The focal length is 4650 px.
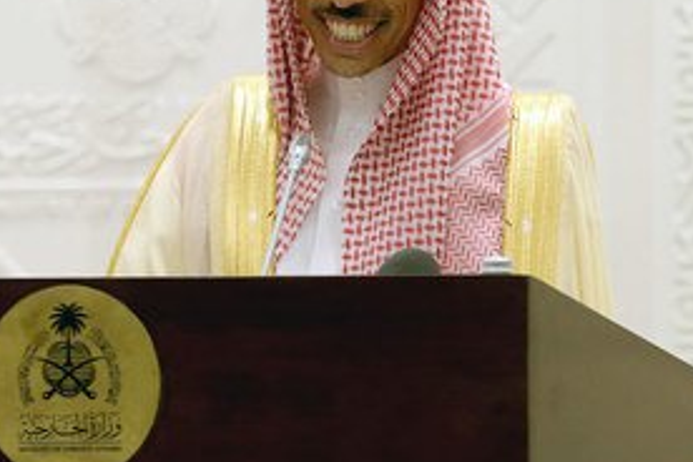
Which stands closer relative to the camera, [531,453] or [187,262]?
[531,453]

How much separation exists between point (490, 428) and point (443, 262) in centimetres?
178

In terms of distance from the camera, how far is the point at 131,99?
31.1ft

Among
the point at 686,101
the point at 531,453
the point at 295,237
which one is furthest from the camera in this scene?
the point at 686,101

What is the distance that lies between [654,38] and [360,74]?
4.09 metres

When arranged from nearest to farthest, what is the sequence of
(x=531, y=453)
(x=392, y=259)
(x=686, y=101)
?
(x=531, y=453), (x=392, y=259), (x=686, y=101)

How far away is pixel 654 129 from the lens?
900cm

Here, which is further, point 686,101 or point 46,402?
point 686,101

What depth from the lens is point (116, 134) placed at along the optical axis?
31.1ft

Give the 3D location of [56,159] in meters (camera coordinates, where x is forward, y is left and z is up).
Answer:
(9.51, 0.59, 0.15)

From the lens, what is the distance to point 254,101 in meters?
5.10

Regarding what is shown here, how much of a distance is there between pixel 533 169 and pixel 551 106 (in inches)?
4.7

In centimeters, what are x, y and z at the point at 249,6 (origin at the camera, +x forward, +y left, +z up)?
(937, 19, 45)

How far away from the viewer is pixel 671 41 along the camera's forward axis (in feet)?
29.4

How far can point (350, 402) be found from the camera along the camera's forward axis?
3095 mm

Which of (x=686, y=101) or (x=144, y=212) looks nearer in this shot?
(x=144, y=212)

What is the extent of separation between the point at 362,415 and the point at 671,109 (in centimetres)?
592

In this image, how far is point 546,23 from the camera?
9.17m

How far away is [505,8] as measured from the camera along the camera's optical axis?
9.17 meters

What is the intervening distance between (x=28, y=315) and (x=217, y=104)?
6.46ft

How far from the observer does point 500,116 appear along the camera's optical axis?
16.3 ft

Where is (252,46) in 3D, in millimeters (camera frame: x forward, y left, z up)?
(9374, 190, 372)

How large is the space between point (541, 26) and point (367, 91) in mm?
4130
